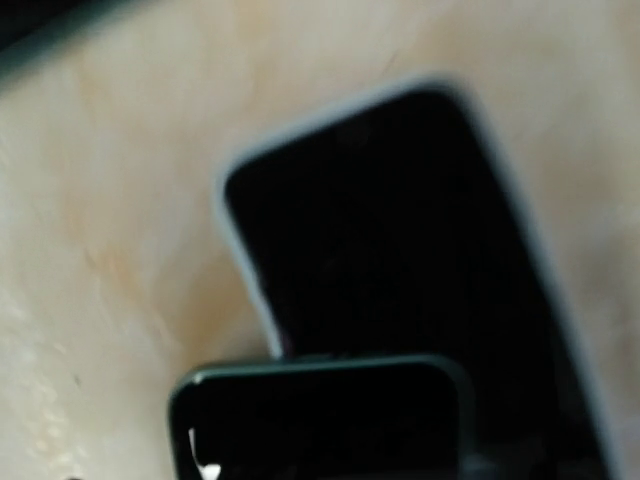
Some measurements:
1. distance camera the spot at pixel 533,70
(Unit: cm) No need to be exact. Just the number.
16
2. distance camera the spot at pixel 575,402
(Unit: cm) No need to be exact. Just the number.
15
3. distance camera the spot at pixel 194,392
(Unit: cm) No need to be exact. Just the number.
13
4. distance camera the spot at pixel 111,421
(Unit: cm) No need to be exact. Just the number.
13
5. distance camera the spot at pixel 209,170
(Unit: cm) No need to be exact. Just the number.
14
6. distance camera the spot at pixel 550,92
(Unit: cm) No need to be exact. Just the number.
16
